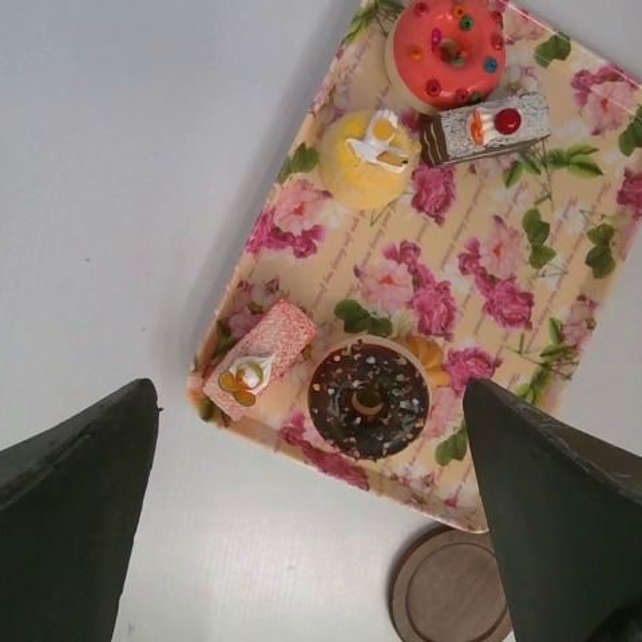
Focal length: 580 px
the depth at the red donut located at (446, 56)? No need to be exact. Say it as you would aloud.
Thirty-one centimetres.
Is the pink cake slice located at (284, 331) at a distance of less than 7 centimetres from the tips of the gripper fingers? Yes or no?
No.
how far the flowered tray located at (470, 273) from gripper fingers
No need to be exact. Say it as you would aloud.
Twenty-three centimetres.
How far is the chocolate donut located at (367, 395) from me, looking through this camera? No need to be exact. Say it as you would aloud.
Thirty-one centimetres.
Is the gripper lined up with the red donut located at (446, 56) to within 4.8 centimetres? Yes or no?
No.
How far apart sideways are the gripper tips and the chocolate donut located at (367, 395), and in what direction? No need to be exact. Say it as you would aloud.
Right by three centimetres.
